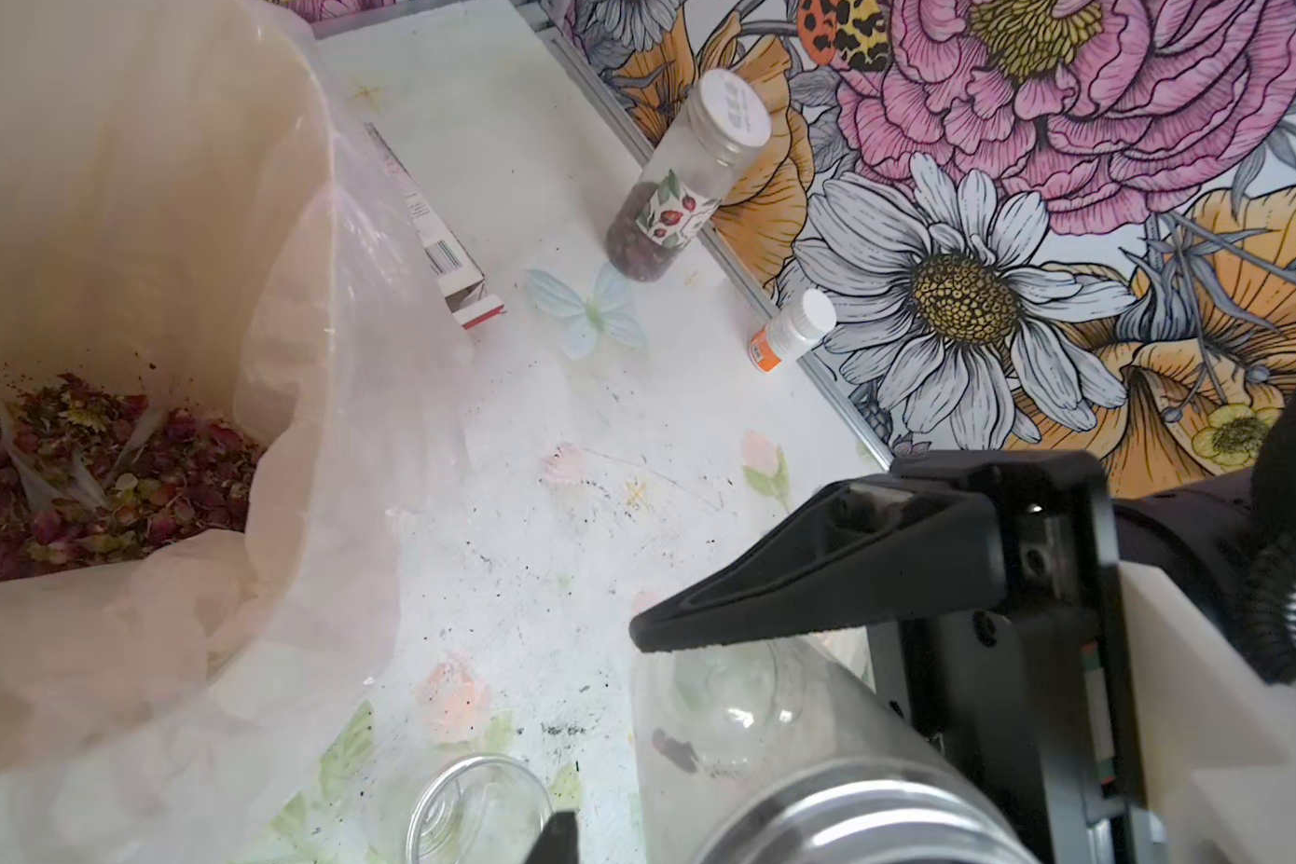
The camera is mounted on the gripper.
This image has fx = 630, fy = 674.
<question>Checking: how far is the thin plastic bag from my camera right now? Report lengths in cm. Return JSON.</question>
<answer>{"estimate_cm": 22.8}</answer>
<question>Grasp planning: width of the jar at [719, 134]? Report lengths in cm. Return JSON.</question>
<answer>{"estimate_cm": 6.3}</answer>
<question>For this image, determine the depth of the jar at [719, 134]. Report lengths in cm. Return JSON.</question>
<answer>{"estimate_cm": 45.3}</answer>
